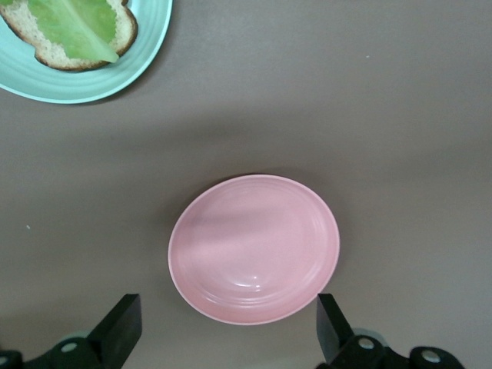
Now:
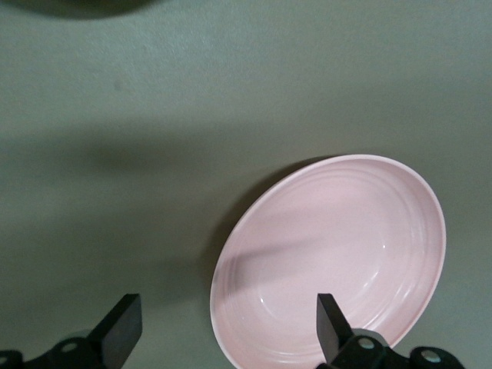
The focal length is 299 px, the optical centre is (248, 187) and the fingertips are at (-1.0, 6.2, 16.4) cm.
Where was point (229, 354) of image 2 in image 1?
[184, 296]
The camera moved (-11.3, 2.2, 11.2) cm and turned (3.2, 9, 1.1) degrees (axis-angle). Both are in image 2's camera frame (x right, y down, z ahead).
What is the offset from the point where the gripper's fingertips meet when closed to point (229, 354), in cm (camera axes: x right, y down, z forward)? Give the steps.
Match in image 1: (184, 296)
Lens distortion: small
With the camera's turn undone = (184, 296) rotated by (-3.2, -9, -1.1) degrees = (133, 323)
Shift in x = 133 - 229 = -96 px
Pixels from centre = 133 - 248 = -115 px
Depth = (focal length * move right - pixels from centre * move ahead) / shift = (299 * (-11.3) - (-115) * 11.2) / (-96) = (-3378.7 - (-1288)) / (-96) = -2090.7 / (-96) = 21.8 cm
Right of the camera = (x - centre x) * depth / focal length = (229 - 248) * 21.8 / 299 = -1.4 cm
Down from the camera = (y - centre y) * depth / focal length = (354 - 187) * 21.8 / 299 = 12.2 cm
Offset = (right, down, depth) - fingertips = (-1.4, 12.2, 21.8) - (-1.0, 6.2, 16.4) = (-0.4, 6.0, 5.4) cm
Is that point where the fingertips would close? no
